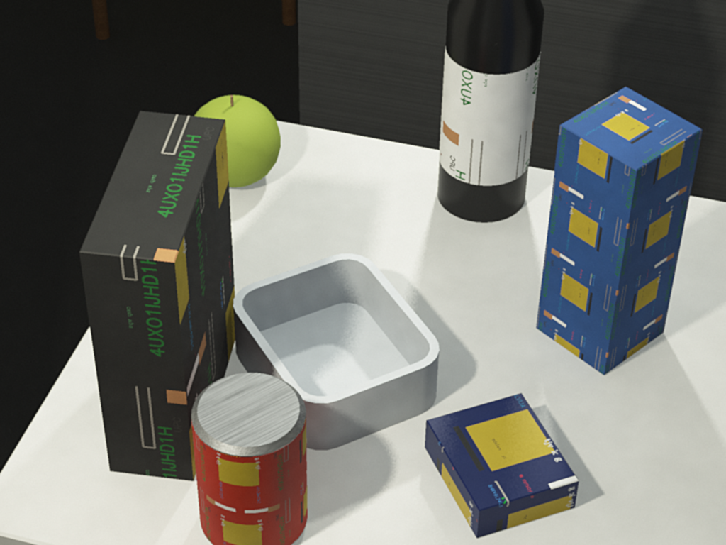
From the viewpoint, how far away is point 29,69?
3.120 meters

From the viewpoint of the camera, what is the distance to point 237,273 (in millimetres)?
1286

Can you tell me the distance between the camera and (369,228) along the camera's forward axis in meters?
1.332

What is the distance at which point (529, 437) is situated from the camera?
1115 mm

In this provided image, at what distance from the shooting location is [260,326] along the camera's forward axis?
1228mm

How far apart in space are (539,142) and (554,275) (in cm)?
53.5

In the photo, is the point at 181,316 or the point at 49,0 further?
the point at 49,0

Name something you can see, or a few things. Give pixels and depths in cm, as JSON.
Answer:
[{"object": "box", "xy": [615, 227], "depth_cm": 111.6}]

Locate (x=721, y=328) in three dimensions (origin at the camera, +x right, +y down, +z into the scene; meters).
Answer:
(0.282, 0.044, 1.246)

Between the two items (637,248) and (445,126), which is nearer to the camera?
(637,248)

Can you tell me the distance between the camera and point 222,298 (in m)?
1.157

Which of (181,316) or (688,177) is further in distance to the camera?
(688,177)

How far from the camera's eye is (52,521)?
3.580 ft

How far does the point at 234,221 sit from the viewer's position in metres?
1.336

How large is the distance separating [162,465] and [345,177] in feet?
1.212

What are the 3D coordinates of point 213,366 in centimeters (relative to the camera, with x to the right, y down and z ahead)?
(-10.8, 6.8, 114.9)

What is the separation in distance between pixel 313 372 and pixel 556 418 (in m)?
0.186

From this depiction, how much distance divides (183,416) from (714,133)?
0.781m
